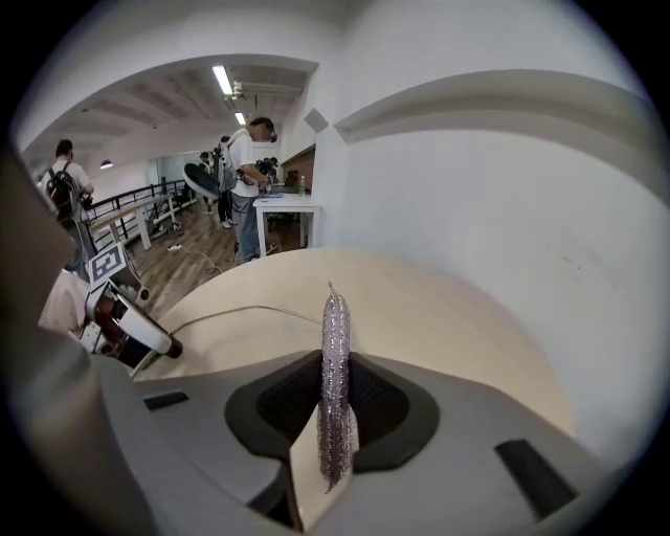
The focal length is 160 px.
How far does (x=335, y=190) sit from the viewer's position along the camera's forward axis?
1412 mm

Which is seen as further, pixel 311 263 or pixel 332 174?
pixel 332 174

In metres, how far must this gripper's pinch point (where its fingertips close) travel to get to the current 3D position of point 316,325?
0.190

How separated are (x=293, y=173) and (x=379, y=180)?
2.920m

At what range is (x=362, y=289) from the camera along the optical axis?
1.295 feet

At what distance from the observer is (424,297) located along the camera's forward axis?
388mm

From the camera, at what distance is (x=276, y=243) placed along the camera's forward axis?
218.0cm

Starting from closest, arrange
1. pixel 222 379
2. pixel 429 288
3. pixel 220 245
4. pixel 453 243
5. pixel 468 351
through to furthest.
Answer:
pixel 222 379, pixel 468 351, pixel 429 288, pixel 453 243, pixel 220 245

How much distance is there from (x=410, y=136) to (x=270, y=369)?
1.056 m

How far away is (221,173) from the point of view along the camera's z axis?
3.446 feet

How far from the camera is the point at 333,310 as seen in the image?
0.351ft

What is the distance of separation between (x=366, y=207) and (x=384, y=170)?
0.956 ft

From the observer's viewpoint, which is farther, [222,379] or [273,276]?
[273,276]

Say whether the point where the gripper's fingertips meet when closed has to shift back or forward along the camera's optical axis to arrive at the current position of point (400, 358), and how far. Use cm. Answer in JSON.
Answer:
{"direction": "forward", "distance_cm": 13.3}

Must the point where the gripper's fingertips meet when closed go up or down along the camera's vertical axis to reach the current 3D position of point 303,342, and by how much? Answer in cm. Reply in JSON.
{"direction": "down", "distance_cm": 7.4}

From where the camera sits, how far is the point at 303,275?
0.417m

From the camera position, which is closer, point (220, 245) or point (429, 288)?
point (429, 288)

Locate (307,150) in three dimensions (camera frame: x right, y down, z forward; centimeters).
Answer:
(-47.3, -193.2, 222.3)

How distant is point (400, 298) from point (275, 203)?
4.290 feet

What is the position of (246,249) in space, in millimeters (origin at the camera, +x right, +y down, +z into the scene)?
(-969, -198, 1572)

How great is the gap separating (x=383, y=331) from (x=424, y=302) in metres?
0.164

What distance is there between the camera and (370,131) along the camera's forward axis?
3.118ft

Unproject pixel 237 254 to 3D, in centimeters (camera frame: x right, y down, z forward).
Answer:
(-120.4, -15.9, 173.8)

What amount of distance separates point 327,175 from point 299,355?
61.30 inches

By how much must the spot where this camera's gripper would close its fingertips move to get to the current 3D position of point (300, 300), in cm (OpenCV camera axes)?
(-6.9, 1.9, 22.9)

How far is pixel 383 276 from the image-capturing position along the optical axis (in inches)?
17.99

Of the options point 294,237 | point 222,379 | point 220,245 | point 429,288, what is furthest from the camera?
point 294,237
